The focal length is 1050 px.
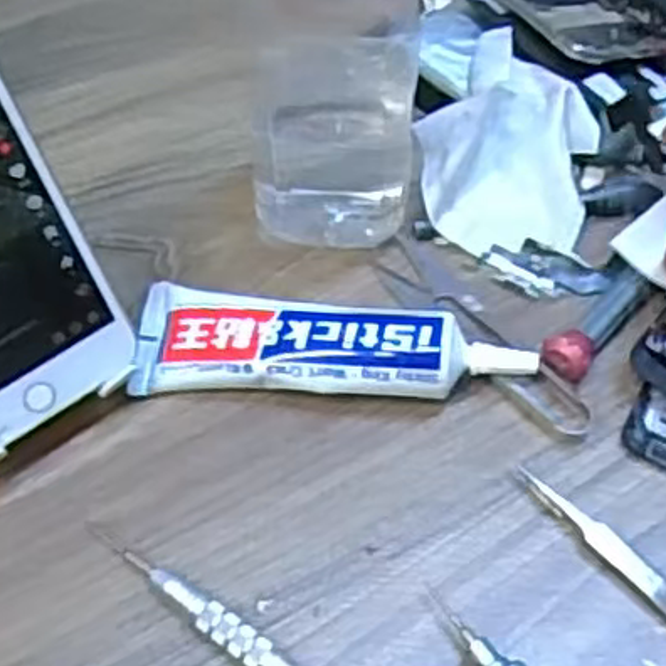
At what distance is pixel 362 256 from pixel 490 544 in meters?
0.123

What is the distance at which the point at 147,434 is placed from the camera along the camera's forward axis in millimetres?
362

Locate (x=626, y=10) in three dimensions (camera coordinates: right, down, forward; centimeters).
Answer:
(12.6, -13.8, 45.4)

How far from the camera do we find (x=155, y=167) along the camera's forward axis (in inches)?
16.89

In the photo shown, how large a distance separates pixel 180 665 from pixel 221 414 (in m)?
0.086

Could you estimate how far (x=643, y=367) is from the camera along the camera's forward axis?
363 mm

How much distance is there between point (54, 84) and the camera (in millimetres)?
451

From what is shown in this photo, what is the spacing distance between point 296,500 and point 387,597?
4.4cm

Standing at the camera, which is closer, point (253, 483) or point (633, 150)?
point (253, 483)

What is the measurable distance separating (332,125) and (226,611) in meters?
0.191

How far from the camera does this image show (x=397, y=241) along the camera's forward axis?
0.406 meters

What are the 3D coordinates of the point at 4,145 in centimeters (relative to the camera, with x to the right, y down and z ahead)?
(-9.8, -5.6, 31.3)

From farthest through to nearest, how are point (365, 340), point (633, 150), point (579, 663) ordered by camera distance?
point (633, 150)
point (365, 340)
point (579, 663)

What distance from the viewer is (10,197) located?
31.8cm

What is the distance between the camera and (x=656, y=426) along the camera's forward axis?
0.358 m

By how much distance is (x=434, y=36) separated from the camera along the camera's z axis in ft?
1.447

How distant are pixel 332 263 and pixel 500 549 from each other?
0.417 feet

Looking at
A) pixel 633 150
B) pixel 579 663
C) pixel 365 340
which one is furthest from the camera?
pixel 633 150

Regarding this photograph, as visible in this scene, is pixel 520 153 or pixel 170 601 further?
pixel 520 153

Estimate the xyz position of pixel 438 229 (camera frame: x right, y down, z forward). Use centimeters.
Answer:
(4.0, -3.9, 40.0)

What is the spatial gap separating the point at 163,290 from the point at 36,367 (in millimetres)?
64

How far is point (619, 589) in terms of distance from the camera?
333 mm

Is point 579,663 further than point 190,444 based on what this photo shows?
No
